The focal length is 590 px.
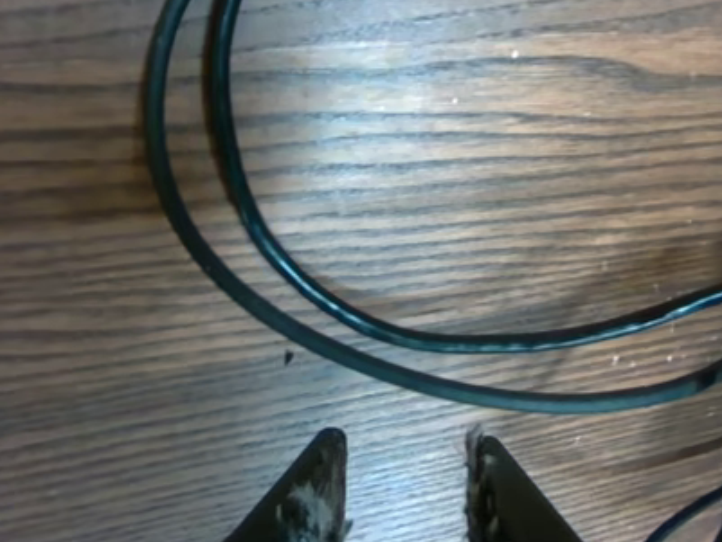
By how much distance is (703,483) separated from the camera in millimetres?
192

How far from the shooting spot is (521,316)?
0.530 feet

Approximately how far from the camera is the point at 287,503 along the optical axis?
70mm

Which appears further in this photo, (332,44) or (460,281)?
(460,281)

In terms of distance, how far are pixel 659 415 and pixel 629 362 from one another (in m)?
0.02

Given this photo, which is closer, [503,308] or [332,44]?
[332,44]

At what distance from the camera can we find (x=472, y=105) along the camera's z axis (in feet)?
0.47

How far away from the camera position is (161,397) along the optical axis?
0.486 ft

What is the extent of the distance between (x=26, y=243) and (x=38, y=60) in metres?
0.04

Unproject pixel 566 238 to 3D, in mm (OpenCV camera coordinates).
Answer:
(57, -9, 158)

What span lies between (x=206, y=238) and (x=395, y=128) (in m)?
0.05

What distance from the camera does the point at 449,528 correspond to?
0.17m

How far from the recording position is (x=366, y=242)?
0.15m

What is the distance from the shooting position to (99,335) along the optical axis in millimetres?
142

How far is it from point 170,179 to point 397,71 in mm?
58

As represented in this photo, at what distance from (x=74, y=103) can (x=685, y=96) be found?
0.504ft

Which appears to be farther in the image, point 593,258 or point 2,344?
point 593,258

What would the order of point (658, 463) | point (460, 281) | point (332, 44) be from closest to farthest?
point (332, 44) < point (460, 281) < point (658, 463)

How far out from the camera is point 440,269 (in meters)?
0.15

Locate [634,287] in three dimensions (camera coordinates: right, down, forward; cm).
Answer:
(8.1, 0.5, 16.6)

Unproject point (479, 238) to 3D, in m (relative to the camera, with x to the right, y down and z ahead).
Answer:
(0.032, -0.009, 0.153)

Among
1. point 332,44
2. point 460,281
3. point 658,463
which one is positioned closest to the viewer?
point 332,44

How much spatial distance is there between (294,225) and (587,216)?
80 mm
